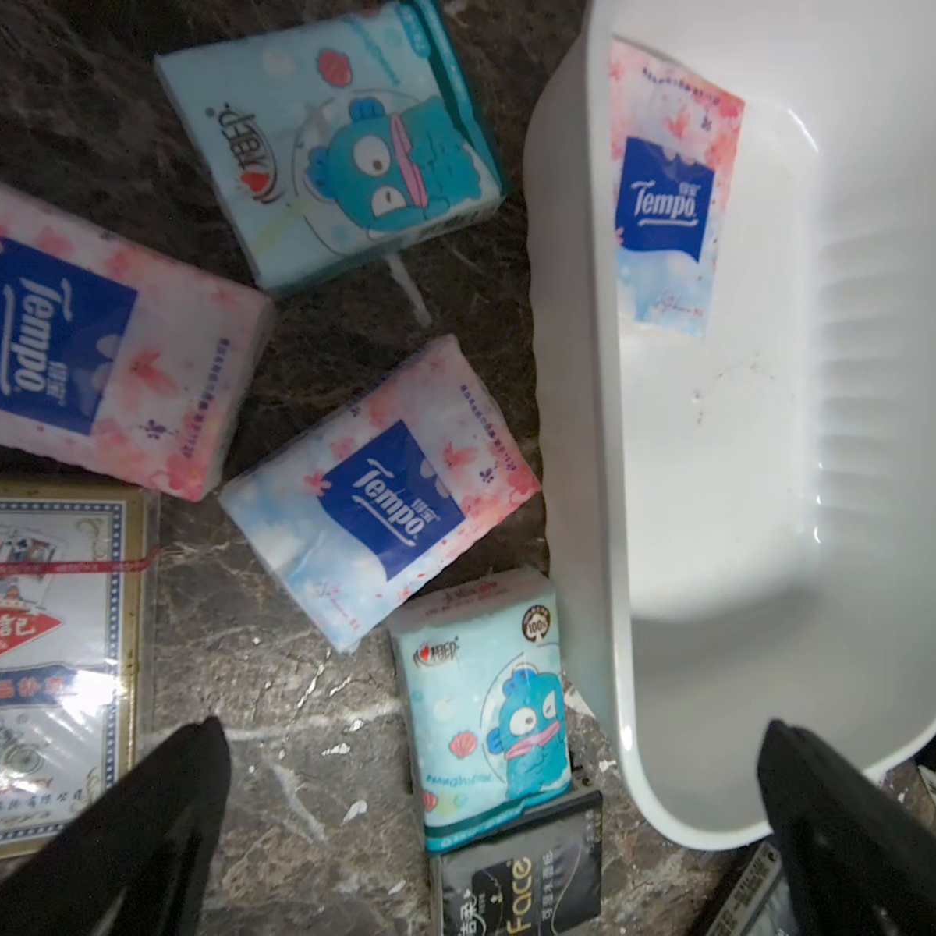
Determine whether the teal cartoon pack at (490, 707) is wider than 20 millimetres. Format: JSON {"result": true}
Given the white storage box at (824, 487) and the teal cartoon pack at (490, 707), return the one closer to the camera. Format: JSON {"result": "teal cartoon pack"}
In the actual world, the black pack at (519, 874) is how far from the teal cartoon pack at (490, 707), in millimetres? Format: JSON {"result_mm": 67}
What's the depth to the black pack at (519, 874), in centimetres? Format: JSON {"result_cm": 18.1}
